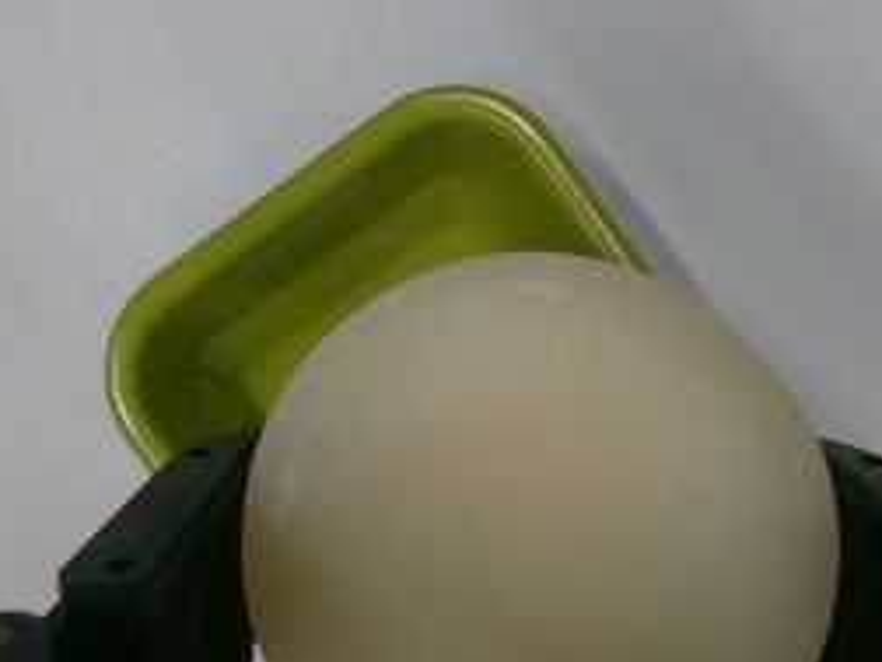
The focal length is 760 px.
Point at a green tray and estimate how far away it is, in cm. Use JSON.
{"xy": [232, 331], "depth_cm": 14.9}
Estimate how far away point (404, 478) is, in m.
0.074
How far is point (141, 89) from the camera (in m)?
0.166
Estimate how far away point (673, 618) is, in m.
0.073
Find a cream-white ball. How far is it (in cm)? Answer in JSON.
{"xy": [540, 541], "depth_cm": 7.3}
